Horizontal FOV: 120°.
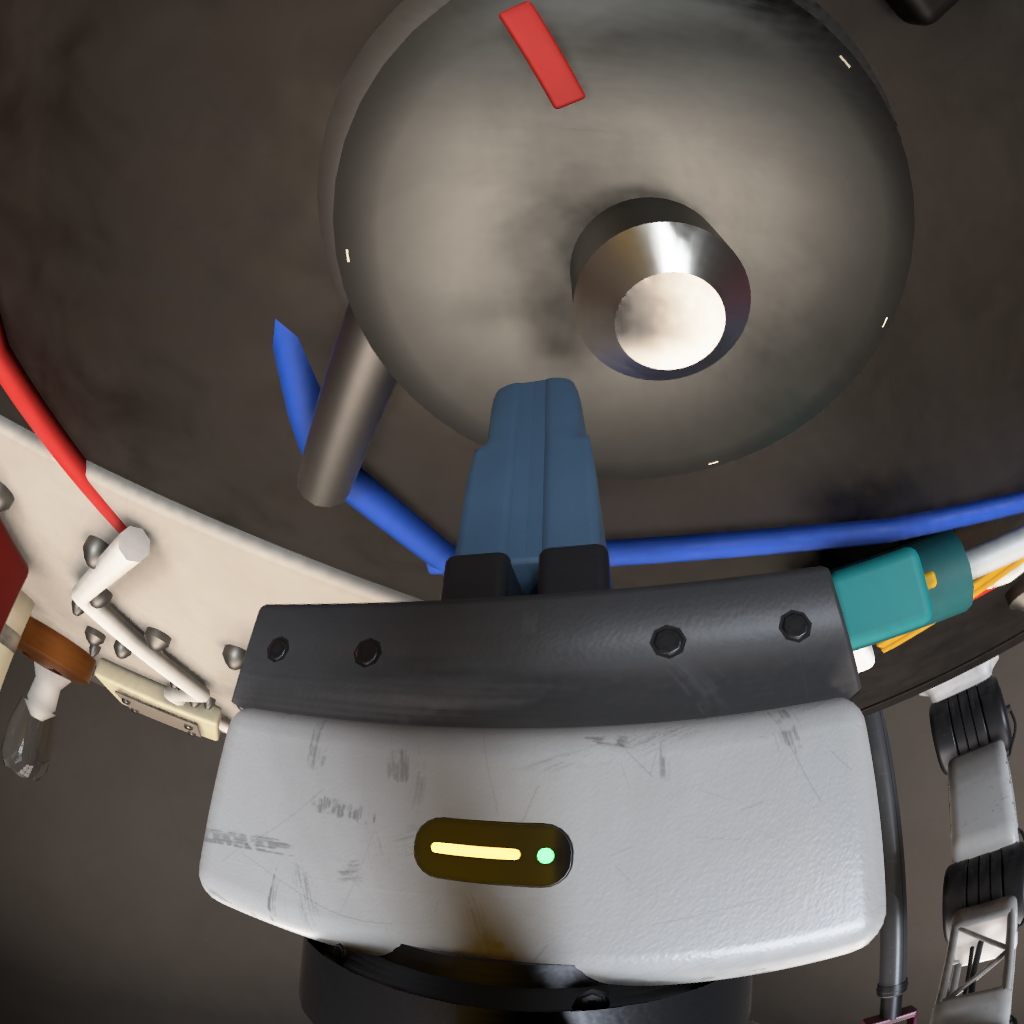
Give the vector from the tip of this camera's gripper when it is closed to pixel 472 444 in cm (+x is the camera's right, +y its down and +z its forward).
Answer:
(-2.8, -1.2, 10.0)

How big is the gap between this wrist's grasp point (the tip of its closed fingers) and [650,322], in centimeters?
4.2

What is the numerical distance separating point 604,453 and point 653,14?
0.465 ft

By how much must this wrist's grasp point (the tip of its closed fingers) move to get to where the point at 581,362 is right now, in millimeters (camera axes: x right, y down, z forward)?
(12, -26, 16)

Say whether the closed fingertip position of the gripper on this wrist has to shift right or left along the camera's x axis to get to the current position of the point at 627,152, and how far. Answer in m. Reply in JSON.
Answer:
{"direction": "right", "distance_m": 0.019}

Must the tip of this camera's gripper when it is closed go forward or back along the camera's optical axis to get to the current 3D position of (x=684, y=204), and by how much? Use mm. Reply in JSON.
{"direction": "back", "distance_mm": 26}

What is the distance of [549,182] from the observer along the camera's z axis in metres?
0.103

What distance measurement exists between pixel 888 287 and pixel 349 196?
162mm

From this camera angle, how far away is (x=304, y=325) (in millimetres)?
180

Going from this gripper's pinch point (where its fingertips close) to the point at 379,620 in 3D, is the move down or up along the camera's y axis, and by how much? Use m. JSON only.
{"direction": "down", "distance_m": 0.037}

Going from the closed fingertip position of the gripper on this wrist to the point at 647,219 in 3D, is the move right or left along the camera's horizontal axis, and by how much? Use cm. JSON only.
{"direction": "right", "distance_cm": 2.0}

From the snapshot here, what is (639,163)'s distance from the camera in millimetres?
96

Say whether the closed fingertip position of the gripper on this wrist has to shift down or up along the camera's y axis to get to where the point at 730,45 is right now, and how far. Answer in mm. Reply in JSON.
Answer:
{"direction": "up", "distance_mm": 87}

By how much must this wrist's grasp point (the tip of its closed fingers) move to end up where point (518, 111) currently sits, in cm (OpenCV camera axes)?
(-0.8, -7.4, -4.1)

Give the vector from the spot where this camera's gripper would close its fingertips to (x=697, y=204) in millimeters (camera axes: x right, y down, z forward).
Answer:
(38, -59, -27)

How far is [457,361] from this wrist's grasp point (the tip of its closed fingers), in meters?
0.042

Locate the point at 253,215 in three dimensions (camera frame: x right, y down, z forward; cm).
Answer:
(-9.6, -11.0, 14.1)

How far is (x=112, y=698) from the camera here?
5.184 ft

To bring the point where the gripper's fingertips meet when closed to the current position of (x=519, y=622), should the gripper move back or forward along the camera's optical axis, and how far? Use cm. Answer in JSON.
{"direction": "back", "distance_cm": 6.2}
